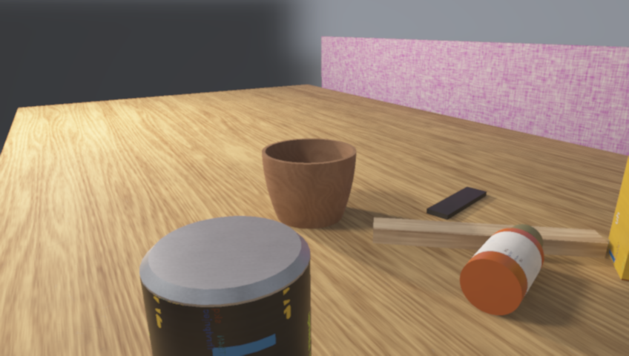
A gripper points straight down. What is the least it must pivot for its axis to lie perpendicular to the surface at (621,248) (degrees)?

90

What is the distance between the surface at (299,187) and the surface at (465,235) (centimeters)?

16.5

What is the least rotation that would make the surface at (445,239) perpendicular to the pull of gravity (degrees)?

90

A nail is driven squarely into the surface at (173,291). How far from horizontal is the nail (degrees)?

45

